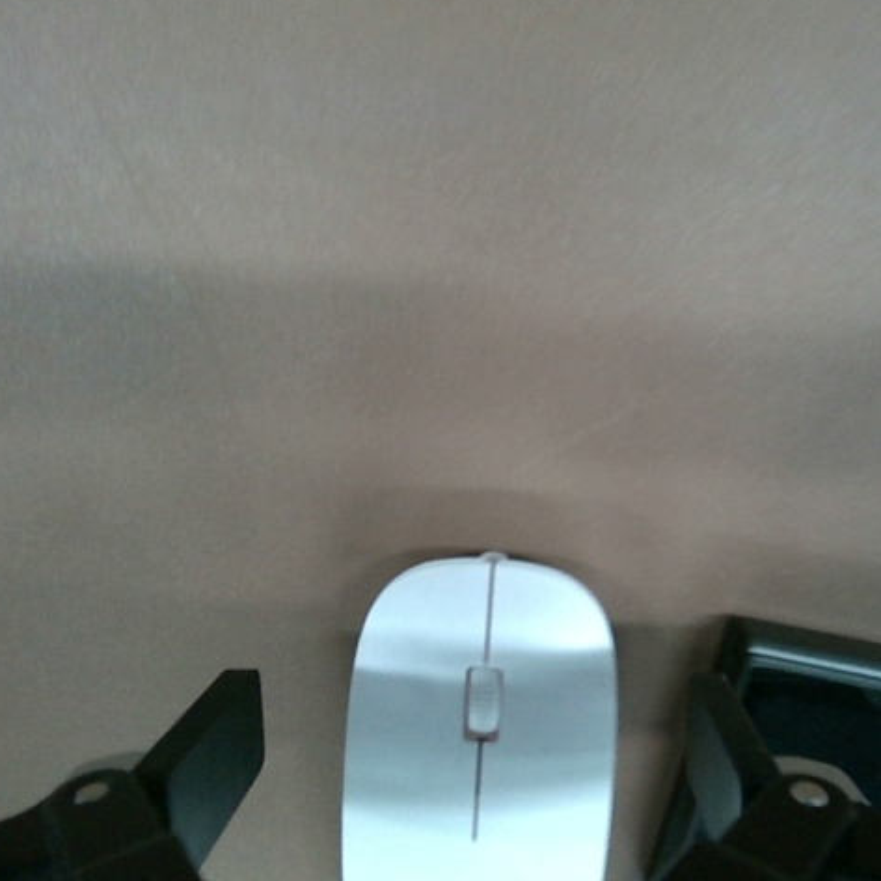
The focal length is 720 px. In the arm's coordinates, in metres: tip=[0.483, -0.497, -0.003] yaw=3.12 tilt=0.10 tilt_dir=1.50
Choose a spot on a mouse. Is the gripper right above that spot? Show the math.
Mouse: at (483, 693)
Where the gripper would land: (474, 714)
Error right in the image ≈ 0.004 m
Error up in the image ≈ 0.015 m
Image right, in the arm's axes = (cos(yaw), sin(yaw)) = (cos(3.12), sin(3.12)) = (-1.000, 0.022)
Image up, in the arm's axes = (-sin(yaw), cos(yaw)) = (-0.022, -1.000)
Move = error right * image right + error up * image up = 0.004 * (-1.000, 0.022) + 0.015 * (-0.022, -1.000) = (-0.004, -0.015) m
Goal = tip + move = (0.483, -0.497) + (-0.004, -0.015) = (0.479, -0.512) m
Length of the move = sqrt((-0.004)^2 + (-0.015)^2) = 0.016 m
Lined up (within 0.02 m)? 0.016 < 0.02, so yes
